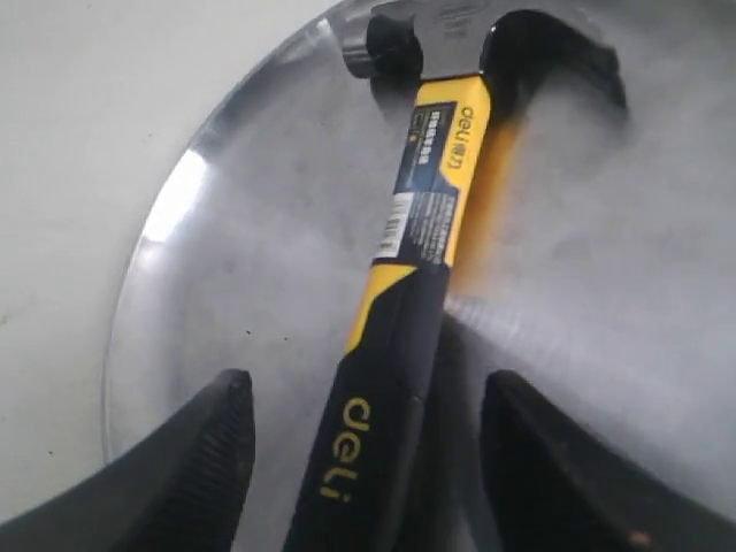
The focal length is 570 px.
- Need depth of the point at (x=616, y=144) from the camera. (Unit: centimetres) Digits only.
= 17.1
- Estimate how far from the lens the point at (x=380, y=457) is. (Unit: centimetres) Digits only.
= 12.4
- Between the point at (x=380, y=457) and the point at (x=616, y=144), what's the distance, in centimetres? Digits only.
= 11.6
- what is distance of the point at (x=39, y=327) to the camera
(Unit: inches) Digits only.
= 11.8
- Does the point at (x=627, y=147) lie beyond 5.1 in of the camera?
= yes
